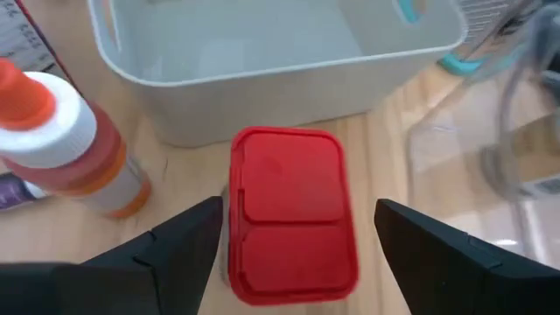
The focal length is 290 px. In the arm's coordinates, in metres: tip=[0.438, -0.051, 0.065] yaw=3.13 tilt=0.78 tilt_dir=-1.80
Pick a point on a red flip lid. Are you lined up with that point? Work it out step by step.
Red flip lid: at (293, 210)
Where the gripper would land if lowered straight down: (305, 207)
Error right in the picture ≈ -0.005 m
Error up in the picture ≈ -0.002 m
Picture right, in the arm's axes = (cos(yaw), sin(yaw)) = (cos(3.13), sin(3.13)) = (-1.000, 0.012)
Picture up, in the arm's axes = (-sin(yaw), cos(yaw)) = (-0.012, -1.000)
Move = error right · picture right + error up · picture up = -0.005 · (-1.000, 0.012) + (-0.002) · (-0.012, -1.000) = (0.005, 0.002) m
New position = tip + move = (0.438, -0.051) + (0.005, 0.002) = (0.443, -0.049) m
Distance to move = √(0.005² + 0.002²) = 0.005 m
Lined up (within 0.02 m)? 0.005 < 0.02, so yes
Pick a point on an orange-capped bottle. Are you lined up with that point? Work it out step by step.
Orange-capped bottle: at (60, 139)
Where the gripper would land if lowered straight down: (305, 207)
Error right in the picture ≈ -0.080 m
Error up in the picture ≈ 0.012 m
Picture right, in the arm's axes = (cos(yaw), sin(yaw)) = (cos(3.13), sin(3.13)) = (-1.000, 0.012)
Picture up, in the arm's axes = (-sin(yaw), cos(yaw)) = (-0.012, -1.000)
Move = error right · picture right + error up · picture up = -0.080 · (-1.000, 0.012) + 0.012 · (-0.012, -1.000) = (0.080, -0.013) m
New position = tip + move = (0.438, -0.051) + (0.080, -0.013) = (0.518, -0.064) m
Distance to move = √(0.080² + (-0.013)²) = 0.081 m
Lined up (within 0.02 m)? 0.081 ≥ 0.02, so no
